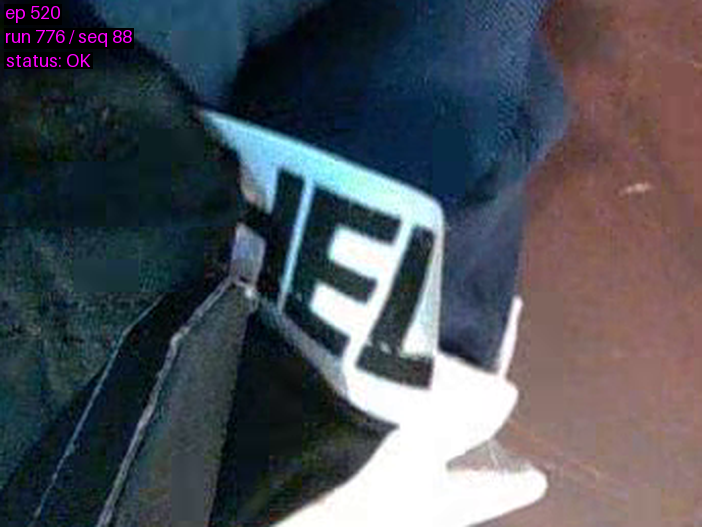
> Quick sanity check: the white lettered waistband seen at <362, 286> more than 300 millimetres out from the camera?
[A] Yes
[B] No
[B]
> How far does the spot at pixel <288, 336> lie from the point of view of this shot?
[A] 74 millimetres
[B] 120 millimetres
[B]
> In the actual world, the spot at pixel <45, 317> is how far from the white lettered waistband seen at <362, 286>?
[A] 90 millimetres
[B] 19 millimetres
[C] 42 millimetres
[C]
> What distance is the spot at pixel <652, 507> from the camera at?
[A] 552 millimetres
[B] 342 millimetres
[B]
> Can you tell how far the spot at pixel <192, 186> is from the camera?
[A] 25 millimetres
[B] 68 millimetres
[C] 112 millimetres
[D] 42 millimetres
[C]
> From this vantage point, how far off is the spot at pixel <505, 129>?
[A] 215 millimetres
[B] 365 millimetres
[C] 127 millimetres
[C]
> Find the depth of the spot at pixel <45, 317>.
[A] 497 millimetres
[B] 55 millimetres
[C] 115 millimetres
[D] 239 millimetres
[C]
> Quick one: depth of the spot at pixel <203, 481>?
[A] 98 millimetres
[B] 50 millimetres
[A]
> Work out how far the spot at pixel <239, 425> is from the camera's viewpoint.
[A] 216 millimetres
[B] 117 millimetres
[B]
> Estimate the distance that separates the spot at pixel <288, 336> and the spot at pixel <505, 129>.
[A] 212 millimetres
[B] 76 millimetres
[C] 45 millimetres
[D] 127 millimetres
[C]
